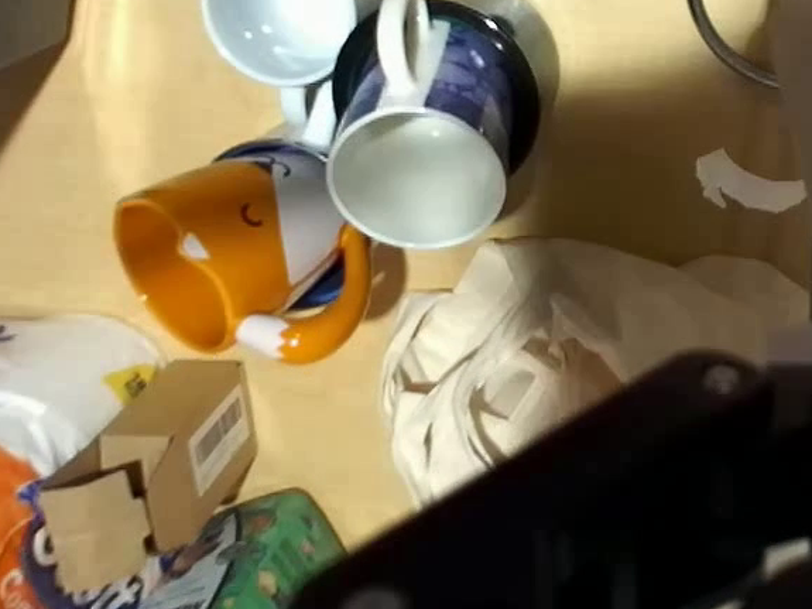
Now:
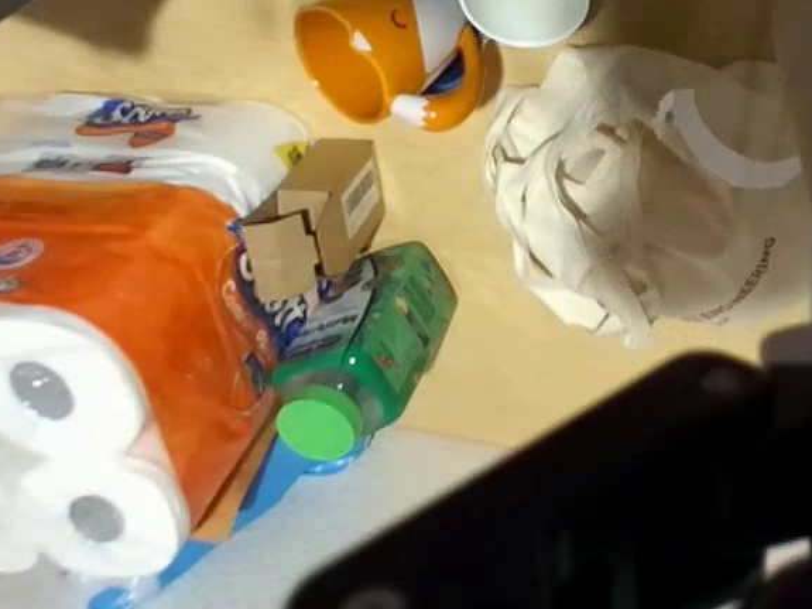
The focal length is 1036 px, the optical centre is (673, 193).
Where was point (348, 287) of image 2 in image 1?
[199, 557]
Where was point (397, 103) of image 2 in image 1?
[245, 328]
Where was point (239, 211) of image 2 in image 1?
[40, 469]
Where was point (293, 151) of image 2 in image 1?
[133, 380]
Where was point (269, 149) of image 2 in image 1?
[98, 378]
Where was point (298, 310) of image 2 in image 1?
[127, 593]
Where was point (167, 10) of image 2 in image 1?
out of view
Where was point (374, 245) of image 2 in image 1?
[243, 493]
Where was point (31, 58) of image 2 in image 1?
out of view
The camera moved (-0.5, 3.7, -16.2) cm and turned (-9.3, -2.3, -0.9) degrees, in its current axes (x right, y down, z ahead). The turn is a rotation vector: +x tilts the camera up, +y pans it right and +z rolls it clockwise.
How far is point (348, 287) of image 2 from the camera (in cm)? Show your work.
Same point in image 1: (199, 557)
Lens distortion: small
With the camera's turn undone = (199, 557) rotated by (9.3, 2.3, 0.9) degrees = (263, 366)
Parallax in x = 263 - 348 = -85 px
Pixels from centre = 263 - 673 = -410 px
Depth = (focal length × move right - pixels from centre × move ahead) / parallax = (1036 × (-0.5) - (-410) × (-16.2)) / (-85) = (-518 - 6642) / (-85) = -7160 / (-85) = 84.2 cm
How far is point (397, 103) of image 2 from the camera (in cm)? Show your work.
Same point in image 1: (245, 328)
Lens distortion: small
With the camera's turn undone = (245, 328) rotated by (9.3, 2.3, 0.9) degrees = (295, 152)
Parallax in x = 295 - 397 = -102 px
Pixels from centre = 295 - 673 = -378 px
Depth = (focal length × move right - pixels from centre × move ahead) / parallax = (1036 × (-0.5) - (-378) × (-16.2)) / (-102) = (-518 - 6123.6) / (-102) = -6641.6 / (-102) = 65.1 cm
